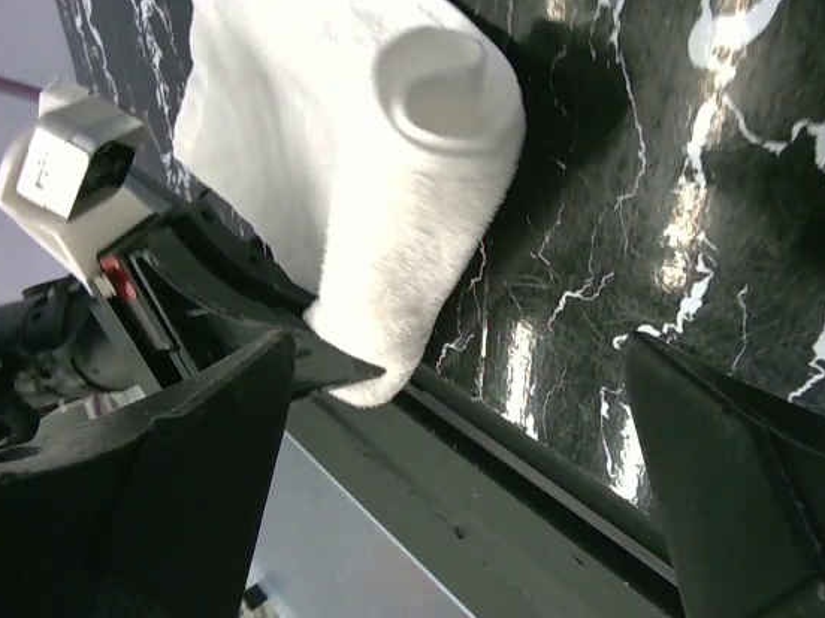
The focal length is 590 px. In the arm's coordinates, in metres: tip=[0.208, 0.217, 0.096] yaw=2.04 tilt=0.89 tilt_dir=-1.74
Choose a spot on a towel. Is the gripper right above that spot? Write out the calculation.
Towel: at (328, 136)
Going straight down, the gripper lands at: (625, 257)
Error right in the picture ≈ -0.146 m
Error up in the picture ≈ 0.028 m
Picture right, in the arm's axes = (cos(yaw), sin(yaw)) = (cos(2.04), sin(2.04)) = (-0.452, 0.892)
Picture up, in the arm's axes = (-sin(yaw), cos(yaw)) = (-0.892, -0.452)
Move = error right × picture right + error up × picture up = -0.146 × (-0.452, 0.892) + 0.028 × (-0.892, -0.452) = (0.041, -0.143) m
New position = tip + move = (0.208, 0.217) + (0.041, -0.143) = (0.249, 0.074) m
Length of the move = √(0.041² + (-0.143)²) = 0.149 m
Lined up (within 0.02 m)? 0.149 ≥ 0.02, so no
